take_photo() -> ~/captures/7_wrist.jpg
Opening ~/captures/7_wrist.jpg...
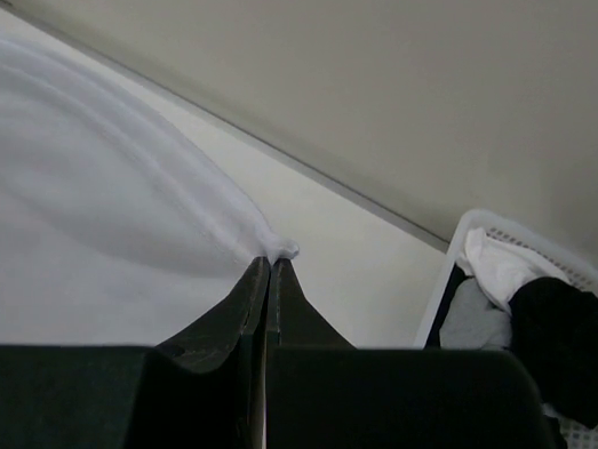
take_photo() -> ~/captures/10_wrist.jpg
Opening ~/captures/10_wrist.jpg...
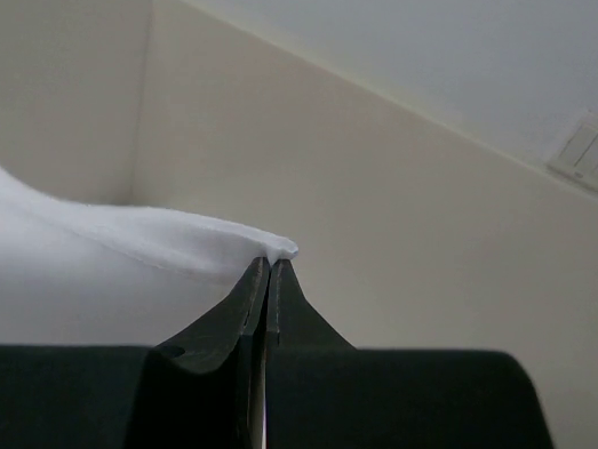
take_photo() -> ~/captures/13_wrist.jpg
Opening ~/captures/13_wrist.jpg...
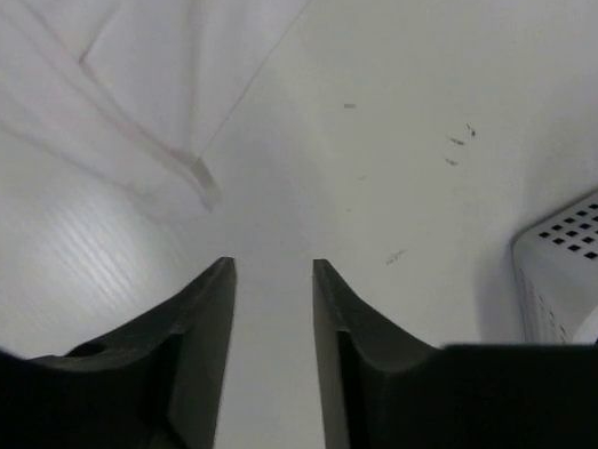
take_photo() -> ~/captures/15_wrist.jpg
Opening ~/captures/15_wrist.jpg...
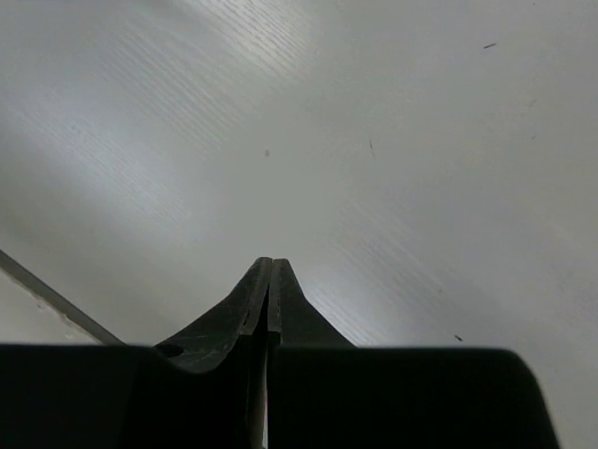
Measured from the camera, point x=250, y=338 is 3.3 in away.
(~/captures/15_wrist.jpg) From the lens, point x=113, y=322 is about 14.1 in away.
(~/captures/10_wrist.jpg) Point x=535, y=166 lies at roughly 24.7 in from the camera.
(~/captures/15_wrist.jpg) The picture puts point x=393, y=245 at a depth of 12.7 in.
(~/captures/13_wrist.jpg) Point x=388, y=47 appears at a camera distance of 9.4 in.
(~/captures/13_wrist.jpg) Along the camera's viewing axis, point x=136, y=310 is 10.9 in out.
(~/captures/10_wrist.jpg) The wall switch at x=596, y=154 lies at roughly 22.9 in from the camera.
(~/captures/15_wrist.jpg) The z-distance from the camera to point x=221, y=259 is 13.3 in.
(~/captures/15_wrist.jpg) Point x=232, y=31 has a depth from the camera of 11.5 in.
